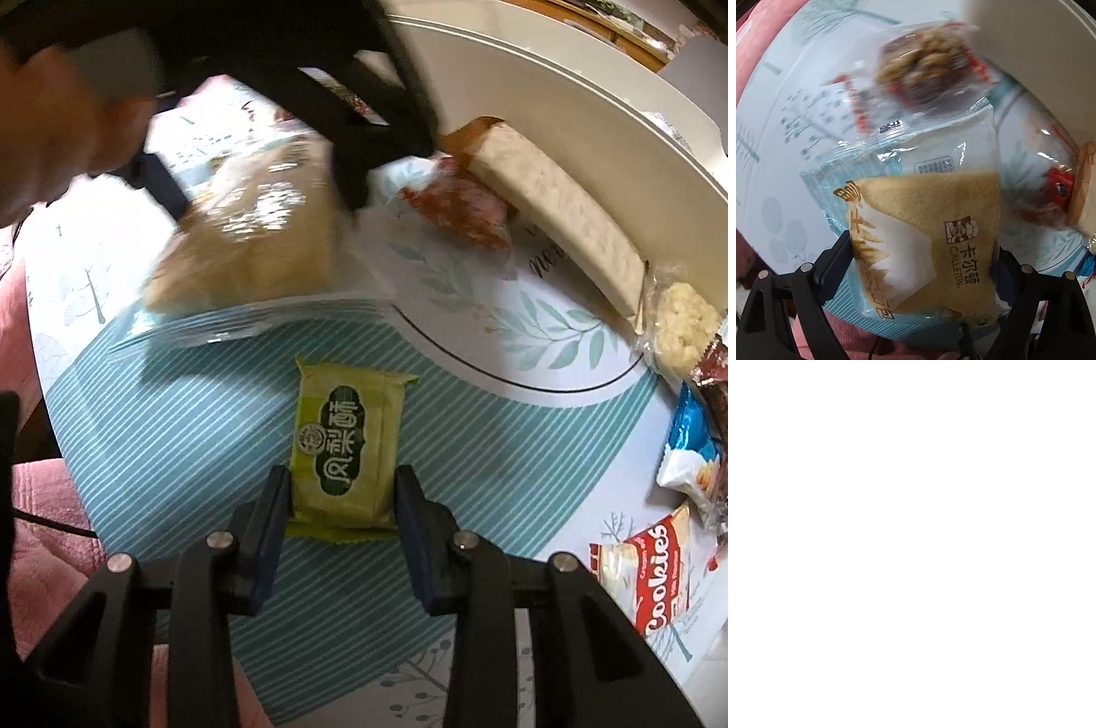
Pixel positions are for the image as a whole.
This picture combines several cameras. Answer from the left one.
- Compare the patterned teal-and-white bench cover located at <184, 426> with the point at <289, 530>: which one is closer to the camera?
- The point at <289, 530>.
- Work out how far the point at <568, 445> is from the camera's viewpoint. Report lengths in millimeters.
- Roughly 130 millimeters.
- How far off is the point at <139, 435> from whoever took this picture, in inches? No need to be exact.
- Roughly 5 inches.
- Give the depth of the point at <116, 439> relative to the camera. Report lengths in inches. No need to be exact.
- Roughly 5 inches.
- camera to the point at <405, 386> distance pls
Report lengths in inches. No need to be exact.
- Roughly 5 inches.
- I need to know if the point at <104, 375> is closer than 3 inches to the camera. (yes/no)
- No.
